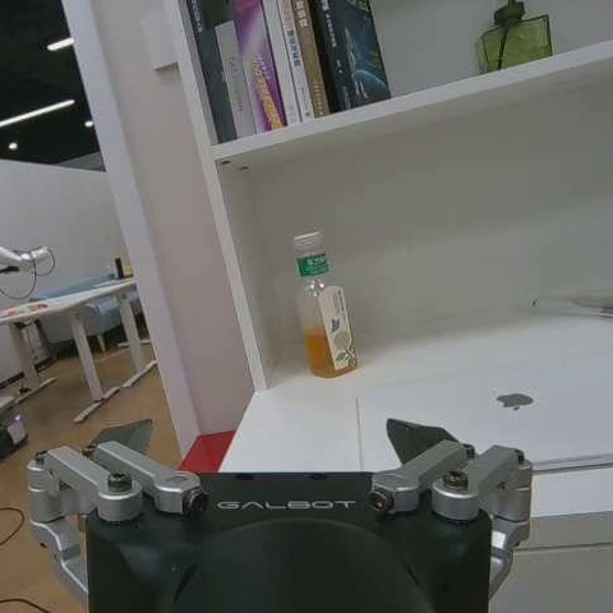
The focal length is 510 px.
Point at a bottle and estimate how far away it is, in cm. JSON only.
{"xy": [323, 312], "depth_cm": 67.4}
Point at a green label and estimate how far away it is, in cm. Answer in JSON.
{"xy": [312, 264], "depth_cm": 67.8}
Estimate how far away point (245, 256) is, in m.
0.72
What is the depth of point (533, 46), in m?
0.72
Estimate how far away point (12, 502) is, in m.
2.17
